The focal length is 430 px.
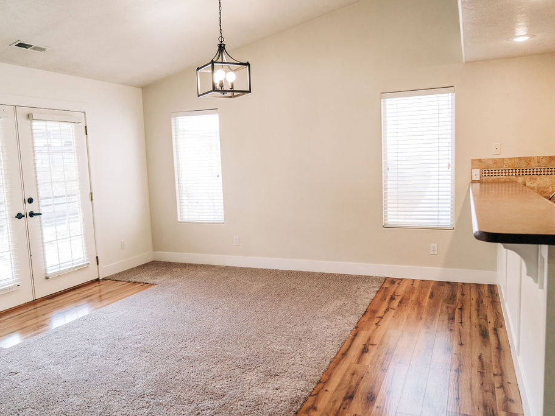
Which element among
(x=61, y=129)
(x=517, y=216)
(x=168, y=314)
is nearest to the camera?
(x=517, y=216)

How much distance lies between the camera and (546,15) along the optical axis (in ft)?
9.25

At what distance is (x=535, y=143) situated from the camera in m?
4.17

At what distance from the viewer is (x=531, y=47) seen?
12.3 feet

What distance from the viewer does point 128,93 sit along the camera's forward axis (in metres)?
5.70

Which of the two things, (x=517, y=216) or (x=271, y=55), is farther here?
(x=271, y=55)

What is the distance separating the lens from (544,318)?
67.9 inches

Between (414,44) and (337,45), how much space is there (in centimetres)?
84

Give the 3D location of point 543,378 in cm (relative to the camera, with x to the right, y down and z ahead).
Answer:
(107, 69, 174)

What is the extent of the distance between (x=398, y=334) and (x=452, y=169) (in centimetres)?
202

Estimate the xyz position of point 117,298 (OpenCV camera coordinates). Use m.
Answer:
(-1.70, 0.96, 4.50)

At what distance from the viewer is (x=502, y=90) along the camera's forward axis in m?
4.22

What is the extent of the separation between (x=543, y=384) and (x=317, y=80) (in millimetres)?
3938

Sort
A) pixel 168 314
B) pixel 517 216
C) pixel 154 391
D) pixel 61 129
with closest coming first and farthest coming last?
pixel 517 216
pixel 154 391
pixel 168 314
pixel 61 129

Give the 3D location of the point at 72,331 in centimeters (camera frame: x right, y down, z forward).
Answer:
(-175, 105, 361)

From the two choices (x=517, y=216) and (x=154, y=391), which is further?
(x=154, y=391)

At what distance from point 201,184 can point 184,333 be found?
2.66 metres

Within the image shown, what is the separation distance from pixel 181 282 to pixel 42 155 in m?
2.04

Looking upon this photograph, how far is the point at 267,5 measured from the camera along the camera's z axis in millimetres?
4230

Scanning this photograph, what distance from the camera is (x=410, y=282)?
4.62 meters

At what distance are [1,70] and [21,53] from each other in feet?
0.97

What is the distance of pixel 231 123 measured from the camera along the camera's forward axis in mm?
5441

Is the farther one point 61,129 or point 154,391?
point 61,129
